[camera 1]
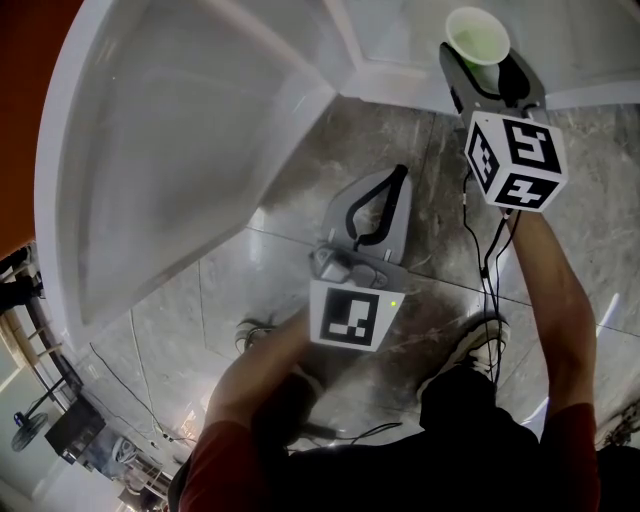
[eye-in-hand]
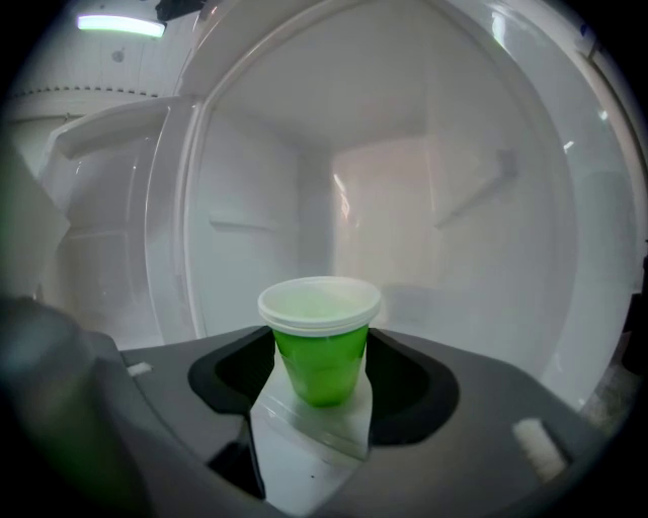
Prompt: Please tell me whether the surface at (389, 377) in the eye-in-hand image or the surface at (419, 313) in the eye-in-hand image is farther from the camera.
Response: The surface at (419, 313) in the eye-in-hand image.

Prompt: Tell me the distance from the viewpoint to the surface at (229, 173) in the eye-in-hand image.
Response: ~15.3 cm.

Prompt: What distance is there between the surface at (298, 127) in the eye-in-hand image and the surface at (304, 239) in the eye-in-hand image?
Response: ~16.7 cm.

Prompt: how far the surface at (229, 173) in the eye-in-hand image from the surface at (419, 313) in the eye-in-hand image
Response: ~27.7 cm.

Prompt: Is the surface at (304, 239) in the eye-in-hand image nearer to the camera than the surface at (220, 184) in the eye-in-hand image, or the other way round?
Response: The surface at (220, 184) in the eye-in-hand image.

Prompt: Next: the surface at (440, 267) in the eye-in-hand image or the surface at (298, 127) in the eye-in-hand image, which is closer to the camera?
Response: The surface at (440, 267) in the eye-in-hand image.

